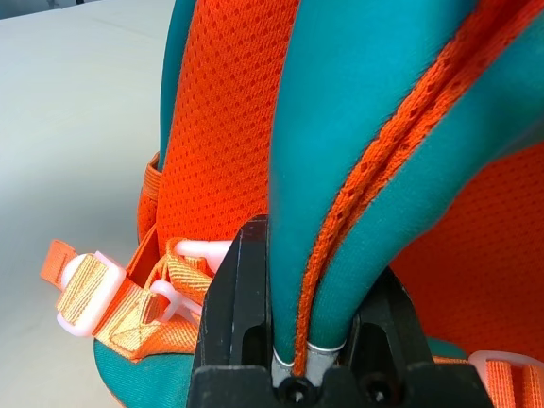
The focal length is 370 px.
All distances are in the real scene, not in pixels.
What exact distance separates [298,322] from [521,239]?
0.095 metres

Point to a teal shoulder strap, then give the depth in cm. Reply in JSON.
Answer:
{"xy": [379, 200], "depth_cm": 6.3}

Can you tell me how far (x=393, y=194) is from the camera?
62mm

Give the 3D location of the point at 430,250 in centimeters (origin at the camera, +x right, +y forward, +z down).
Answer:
(5.7, 13.6, 1.7)

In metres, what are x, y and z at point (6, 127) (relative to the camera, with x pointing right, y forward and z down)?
(-0.272, 0.377, -0.079)

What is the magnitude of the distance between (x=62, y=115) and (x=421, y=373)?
1.449ft

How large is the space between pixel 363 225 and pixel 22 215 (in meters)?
0.299

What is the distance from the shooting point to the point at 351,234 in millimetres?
68

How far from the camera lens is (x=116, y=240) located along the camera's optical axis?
0.270 metres

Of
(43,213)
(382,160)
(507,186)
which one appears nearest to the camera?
(382,160)

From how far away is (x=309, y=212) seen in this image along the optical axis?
0.069 meters

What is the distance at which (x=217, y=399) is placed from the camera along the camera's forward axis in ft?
0.194

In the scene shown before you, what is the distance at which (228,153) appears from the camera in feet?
0.452

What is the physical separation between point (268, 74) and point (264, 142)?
0.024m

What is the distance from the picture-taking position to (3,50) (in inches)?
21.42

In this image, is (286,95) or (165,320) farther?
(165,320)

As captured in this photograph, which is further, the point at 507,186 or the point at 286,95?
the point at 507,186

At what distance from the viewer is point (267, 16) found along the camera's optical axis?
0.111 metres
